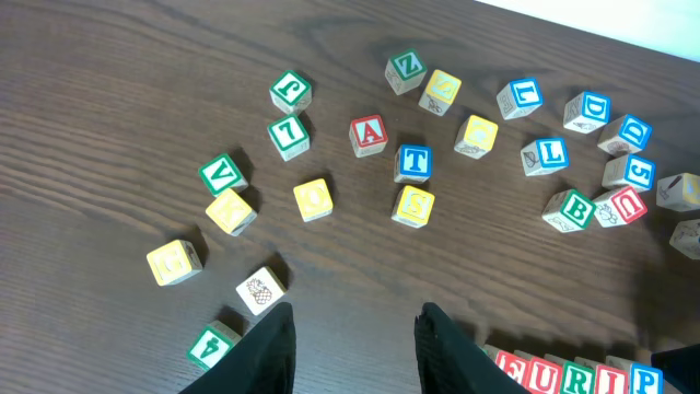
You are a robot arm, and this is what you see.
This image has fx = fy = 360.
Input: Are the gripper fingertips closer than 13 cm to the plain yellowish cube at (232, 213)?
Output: No.
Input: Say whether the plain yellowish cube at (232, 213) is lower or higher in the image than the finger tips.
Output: Higher.
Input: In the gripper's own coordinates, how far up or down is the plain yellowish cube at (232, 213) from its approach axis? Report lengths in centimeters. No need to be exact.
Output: down by 8
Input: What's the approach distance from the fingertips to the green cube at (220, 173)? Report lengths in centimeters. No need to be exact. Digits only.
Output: 23
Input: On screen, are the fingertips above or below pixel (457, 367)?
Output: Above.
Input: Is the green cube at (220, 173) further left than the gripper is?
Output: Yes.
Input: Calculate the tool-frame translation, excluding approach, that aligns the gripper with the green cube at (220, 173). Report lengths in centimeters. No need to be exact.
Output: left by 12 / down by 5
